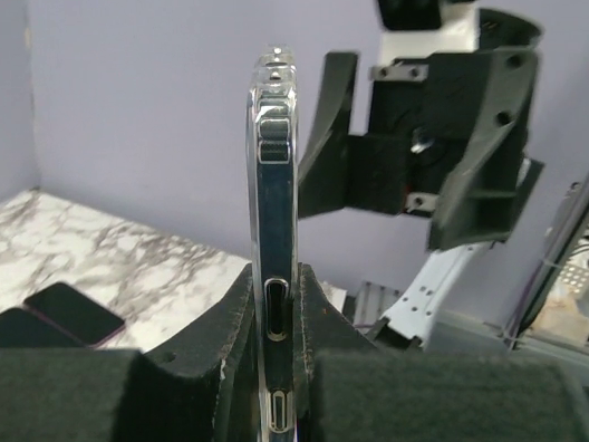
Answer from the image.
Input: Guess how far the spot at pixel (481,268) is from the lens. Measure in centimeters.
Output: 80 cm
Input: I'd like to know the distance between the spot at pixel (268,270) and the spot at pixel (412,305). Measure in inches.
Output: 19 in
